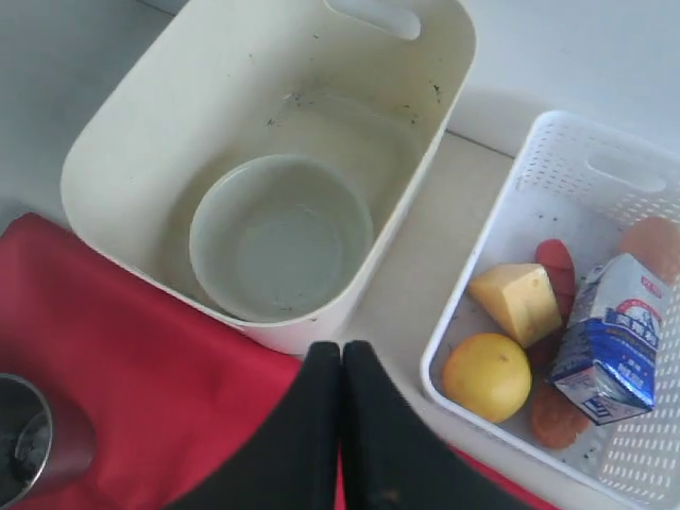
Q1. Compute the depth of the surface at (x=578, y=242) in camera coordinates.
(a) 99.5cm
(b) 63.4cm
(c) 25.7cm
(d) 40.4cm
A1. d

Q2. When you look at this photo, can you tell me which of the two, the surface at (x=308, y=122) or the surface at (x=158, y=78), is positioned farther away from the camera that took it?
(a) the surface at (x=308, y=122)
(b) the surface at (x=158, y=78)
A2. a

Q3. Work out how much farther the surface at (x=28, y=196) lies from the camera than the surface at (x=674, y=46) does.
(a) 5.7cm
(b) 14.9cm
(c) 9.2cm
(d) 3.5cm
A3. b

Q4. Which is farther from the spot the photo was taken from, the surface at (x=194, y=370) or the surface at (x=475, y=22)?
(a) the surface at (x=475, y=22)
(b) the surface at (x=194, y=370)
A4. b

